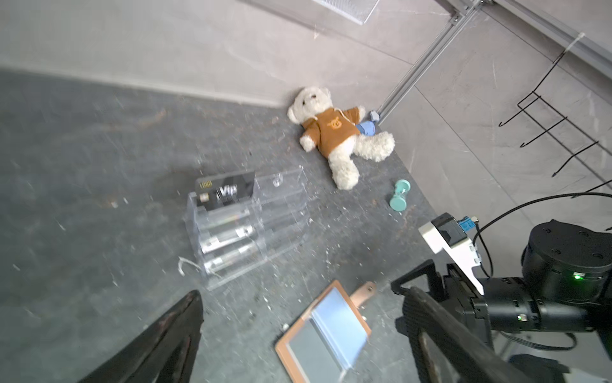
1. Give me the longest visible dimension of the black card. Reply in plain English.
Maybe 8.3 cm.
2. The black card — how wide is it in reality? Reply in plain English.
Around 4.8 cm across.
